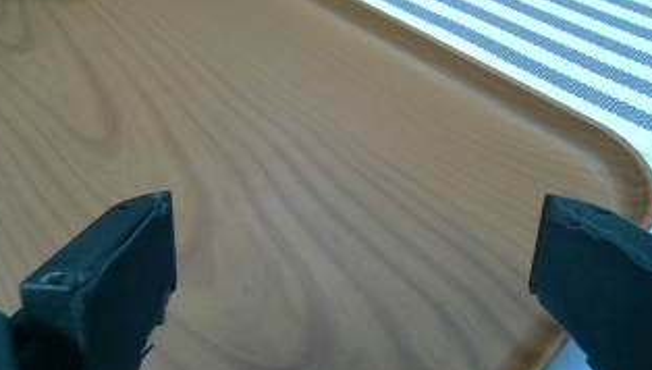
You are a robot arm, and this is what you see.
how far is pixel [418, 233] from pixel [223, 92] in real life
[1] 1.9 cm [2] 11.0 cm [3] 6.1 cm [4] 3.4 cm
[2]
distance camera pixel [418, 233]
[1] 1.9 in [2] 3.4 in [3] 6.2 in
[3]
